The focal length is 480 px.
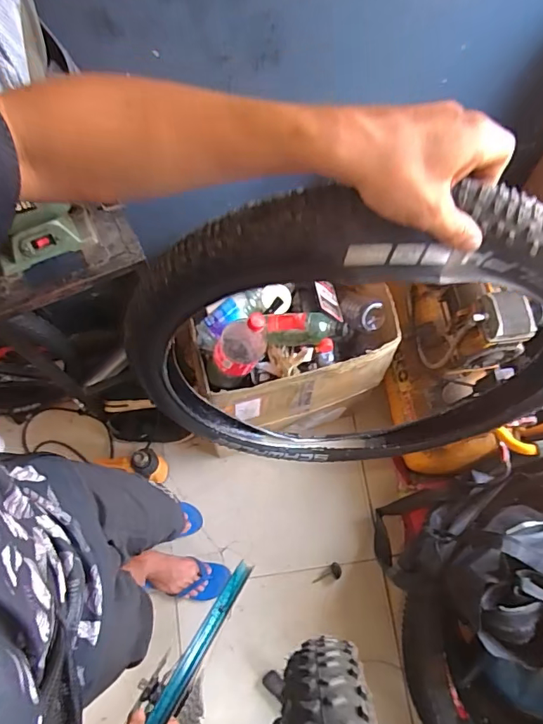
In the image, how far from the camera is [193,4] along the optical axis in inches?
29.01

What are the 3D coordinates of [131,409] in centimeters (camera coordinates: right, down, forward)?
(-40.5, 14.2, 137.8)

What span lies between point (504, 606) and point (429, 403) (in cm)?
49.8

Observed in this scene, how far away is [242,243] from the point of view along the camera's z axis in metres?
0.421

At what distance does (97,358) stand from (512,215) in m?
1.332

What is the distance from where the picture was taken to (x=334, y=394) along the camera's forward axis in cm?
117.6

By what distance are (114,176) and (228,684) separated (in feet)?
4.297

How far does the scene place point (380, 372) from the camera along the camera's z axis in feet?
3.817

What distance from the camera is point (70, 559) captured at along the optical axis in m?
0.504

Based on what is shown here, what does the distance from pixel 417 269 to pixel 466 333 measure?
2.364ft

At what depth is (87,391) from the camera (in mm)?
1209

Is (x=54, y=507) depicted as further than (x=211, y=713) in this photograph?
No

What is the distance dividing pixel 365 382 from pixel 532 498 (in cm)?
45.4

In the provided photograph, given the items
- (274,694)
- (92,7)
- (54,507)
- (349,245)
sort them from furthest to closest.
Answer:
(274,694), (92,7), (54,507), (349,245)

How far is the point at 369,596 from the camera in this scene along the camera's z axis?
1.264m

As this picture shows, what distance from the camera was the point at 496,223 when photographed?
14.80 inches

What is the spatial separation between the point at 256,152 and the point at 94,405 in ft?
3.871

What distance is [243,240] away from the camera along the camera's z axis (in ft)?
1.375

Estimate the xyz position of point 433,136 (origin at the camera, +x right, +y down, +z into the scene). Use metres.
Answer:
(0.103, -0.142, 0.326)

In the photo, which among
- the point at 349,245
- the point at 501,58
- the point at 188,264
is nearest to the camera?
the point at 349,245

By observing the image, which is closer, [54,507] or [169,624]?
[54,507]

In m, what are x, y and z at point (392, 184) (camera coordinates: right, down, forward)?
(0.078, -0.113, 0.327)

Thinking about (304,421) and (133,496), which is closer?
(133,496)
